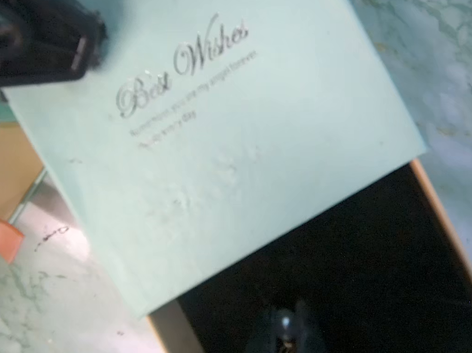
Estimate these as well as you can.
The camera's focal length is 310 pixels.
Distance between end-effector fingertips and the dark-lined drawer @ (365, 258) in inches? approximately 1.3 inches
